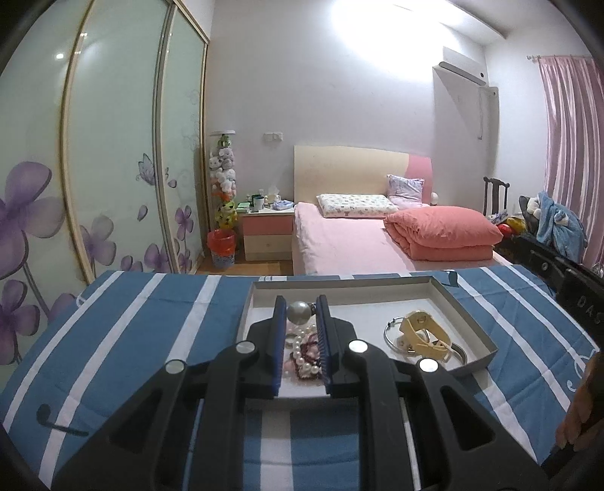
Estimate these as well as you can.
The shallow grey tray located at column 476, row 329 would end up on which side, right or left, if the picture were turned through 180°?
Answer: left
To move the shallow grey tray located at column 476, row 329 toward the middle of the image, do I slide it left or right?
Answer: left
